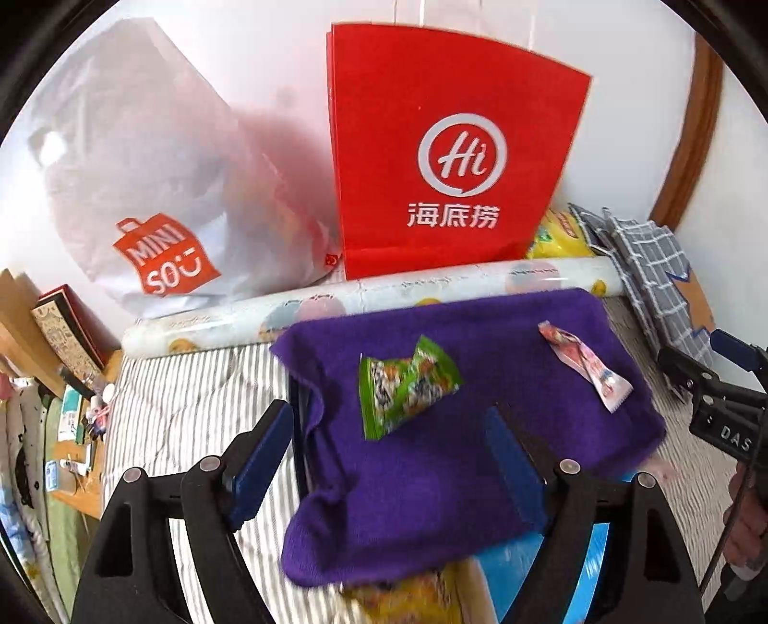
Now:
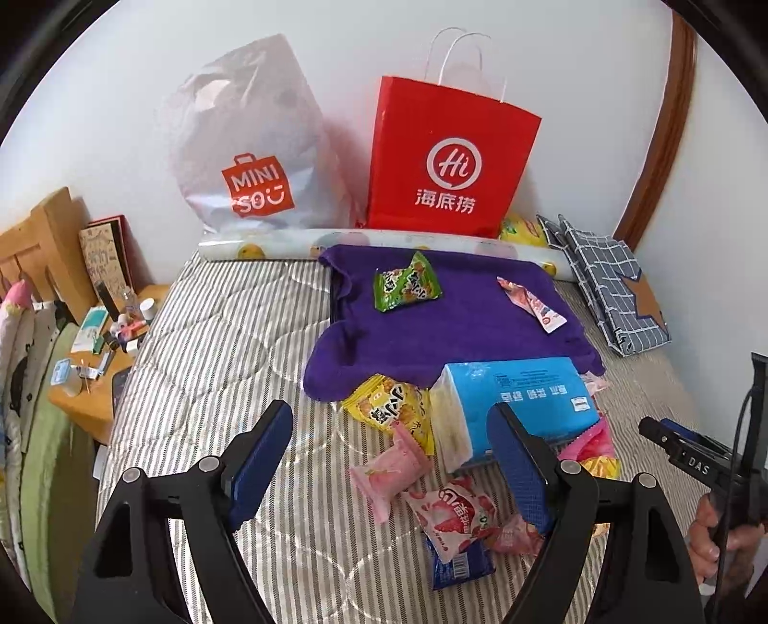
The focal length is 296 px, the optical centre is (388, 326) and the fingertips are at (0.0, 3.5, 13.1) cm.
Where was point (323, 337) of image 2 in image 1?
[296, 524]
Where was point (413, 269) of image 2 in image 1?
[418, 372]
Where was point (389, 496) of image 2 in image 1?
out of view
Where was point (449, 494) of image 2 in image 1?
out of view
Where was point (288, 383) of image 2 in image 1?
[266, 555]
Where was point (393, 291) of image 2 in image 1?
[389, 408]
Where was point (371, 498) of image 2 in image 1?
out of view
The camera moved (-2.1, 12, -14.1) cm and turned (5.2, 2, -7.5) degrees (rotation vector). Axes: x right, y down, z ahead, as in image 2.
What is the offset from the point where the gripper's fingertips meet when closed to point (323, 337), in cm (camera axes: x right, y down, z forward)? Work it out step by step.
Match in image 1: (296, 524)
Lens distortion: too large to triangulate
Depth by eye ≈ 27.3 cm
Right of the camera = (x - centre x) * depth / focal length = (323 - 388) * 27.3 / 296 = -6.0 cm
Down from the camera = (y - centre y) * depth / focal length = (337 - 326) * 27.3 / 296 = 1.0 cm
Offset = (right, down, depth) - fingertips = (-6.0, 1.0, 27.3) - (0.0, 3.5, 13.1) = (-6.0, -2.5, 14.2) cm
Would closing now pinch that exact spot? no
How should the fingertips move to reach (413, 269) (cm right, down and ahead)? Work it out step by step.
Match in image 1: (418, 372)
Lens distortion: small
With the camera's turn undone = (418, 372) rotated by (-5.2, -2, 7.5) degrees = (400, 403)
Parallax in y = 403 - 269 = 134 px
Pixels from centre = 403 - 326 = 77 px
Depth = (focal length * move down - pixels from centre * move ahead) / parallax = (296 * 12 - 77 * (-14.1)) / 134 = (3552 - (-1085.7)) / 134 = 4637.7 / 134 = 34.6 cm
Right of the camera ≈ 3.0 cm
Down from the camera ≈ -6.8 cm
Offset = (right, down, depth) - fingertips = (3.0, -6.8, 34.6) - (0.0, 3.5, 13.1) = (3.0, -10.3, 21.5) cm
Would closing now pinch that exact spot? no
